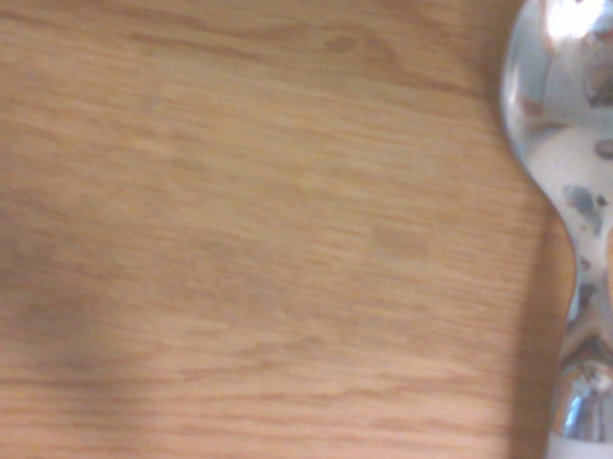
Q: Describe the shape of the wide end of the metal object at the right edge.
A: rounded, like an oval
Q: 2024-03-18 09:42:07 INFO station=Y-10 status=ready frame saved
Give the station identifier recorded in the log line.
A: Y-10
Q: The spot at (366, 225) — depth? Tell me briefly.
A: The spot at (366, 225) sits about 7 inches away.
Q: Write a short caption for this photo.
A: A shiny spoon lies at the edge of the view on a wood-grain surface.
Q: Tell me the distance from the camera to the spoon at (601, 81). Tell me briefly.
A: Somewhere near 6 inches.
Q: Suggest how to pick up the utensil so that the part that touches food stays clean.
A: hold it by the handle
